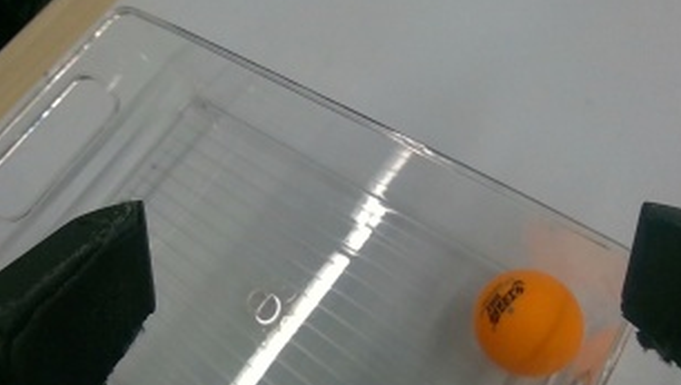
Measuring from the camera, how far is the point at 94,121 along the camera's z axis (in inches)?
12.80

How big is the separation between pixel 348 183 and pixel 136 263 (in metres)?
0.185

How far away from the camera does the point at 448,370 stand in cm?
21.3

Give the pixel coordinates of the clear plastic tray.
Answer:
(208,143)

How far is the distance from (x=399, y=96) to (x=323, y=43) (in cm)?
6.6

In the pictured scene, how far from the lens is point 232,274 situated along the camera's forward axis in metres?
0.254

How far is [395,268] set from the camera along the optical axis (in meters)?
0.236

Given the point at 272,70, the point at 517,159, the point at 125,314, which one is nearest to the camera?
the point at 125,314

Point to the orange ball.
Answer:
(528, 323)

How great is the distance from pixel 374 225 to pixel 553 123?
10.7 centimetres

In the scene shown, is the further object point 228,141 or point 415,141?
point 228,141

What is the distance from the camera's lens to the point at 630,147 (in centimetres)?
23.5

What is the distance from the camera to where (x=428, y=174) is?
254mm

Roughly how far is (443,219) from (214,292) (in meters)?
0.124

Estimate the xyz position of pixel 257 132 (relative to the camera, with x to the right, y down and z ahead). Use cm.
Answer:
(-5.0, -3.6, 28.8)

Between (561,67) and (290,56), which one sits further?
(290,56)

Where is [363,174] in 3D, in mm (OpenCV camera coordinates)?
(13, -10, 262)

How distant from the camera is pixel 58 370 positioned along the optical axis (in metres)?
0.062

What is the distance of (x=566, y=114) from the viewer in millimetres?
250
